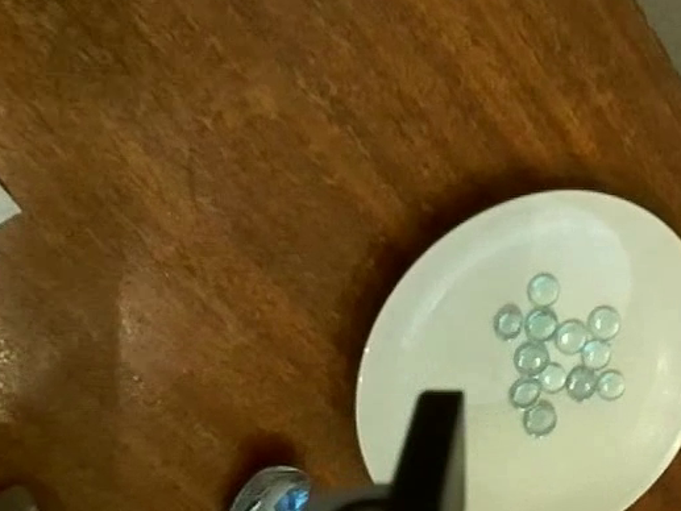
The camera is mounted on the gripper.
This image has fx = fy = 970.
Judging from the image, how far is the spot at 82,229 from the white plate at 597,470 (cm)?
31.4 cm or so.

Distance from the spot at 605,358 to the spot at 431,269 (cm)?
It comes to 13.0 cm.

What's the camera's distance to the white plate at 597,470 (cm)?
The camera is 56.1 cm from the white plate at 597,470.

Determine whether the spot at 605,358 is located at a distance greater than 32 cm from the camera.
yes

